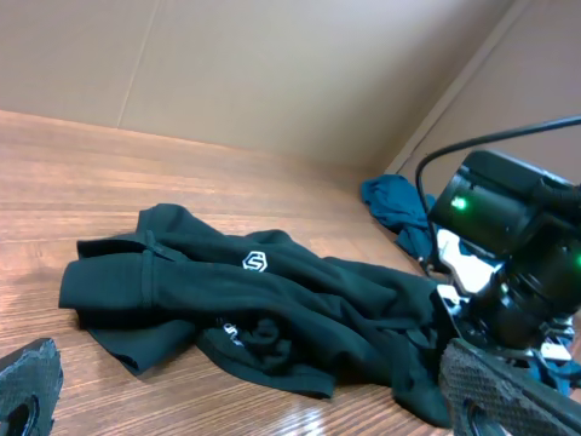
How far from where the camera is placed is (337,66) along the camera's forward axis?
2.562 ft

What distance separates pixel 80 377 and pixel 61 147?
342mm

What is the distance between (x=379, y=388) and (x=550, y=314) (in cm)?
15.9

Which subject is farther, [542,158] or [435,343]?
[542,158]

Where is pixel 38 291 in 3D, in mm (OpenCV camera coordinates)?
(-199, 58, 290)

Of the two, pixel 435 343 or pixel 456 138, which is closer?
pixel 435 343

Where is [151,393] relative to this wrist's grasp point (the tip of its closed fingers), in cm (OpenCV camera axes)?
(-8.8, 9.0, 17.3)

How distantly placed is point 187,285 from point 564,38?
92.0cm

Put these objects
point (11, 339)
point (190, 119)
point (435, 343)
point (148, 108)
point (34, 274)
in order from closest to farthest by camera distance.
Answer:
point (11, 339) < point (34, 274) < point (435, 343) < point (148, 108) < point (190, 119)

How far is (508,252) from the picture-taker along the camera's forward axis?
30.8cm

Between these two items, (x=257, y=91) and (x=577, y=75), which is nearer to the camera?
(x=257, y=91)

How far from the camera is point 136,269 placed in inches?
11.55

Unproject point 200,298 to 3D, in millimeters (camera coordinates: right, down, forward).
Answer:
(-70, 62, 299)

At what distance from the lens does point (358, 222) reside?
724 mm

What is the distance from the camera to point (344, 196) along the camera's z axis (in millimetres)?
807

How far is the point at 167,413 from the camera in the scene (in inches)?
10.28

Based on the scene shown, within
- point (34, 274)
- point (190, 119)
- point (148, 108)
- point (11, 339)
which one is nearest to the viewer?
point (11, 339)

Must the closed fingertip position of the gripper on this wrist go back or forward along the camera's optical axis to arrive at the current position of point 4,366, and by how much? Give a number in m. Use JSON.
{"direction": "back", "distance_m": 0.024}

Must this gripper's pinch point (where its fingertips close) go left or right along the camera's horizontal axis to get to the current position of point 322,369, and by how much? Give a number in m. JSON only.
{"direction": "right", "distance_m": 0.036}

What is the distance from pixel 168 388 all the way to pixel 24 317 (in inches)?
4.61

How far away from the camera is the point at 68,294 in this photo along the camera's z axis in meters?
0.27

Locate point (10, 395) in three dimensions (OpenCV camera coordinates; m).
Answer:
(-0.054, 0.035, 0.071)

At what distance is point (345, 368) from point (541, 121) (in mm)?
755

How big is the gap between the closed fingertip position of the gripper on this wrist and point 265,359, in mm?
233

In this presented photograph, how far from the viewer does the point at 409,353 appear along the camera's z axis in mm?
389

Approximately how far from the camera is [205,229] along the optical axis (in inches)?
14.99

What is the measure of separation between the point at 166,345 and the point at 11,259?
152mm
